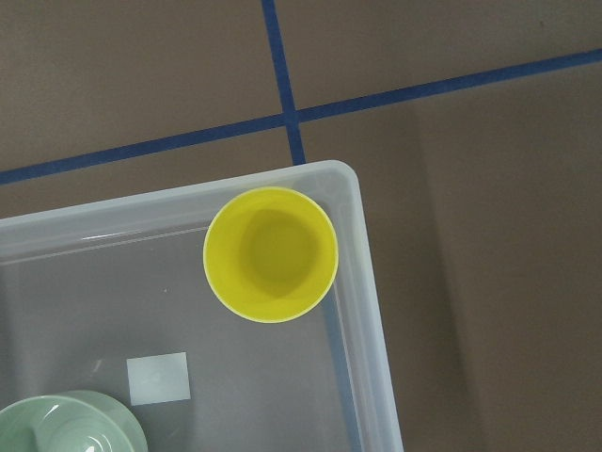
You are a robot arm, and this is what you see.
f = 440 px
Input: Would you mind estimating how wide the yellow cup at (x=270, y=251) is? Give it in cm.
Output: 7.8 cm
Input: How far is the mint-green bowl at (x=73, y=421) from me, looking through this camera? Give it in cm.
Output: 32.3 cm
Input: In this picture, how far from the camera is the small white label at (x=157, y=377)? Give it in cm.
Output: 32.6 cm
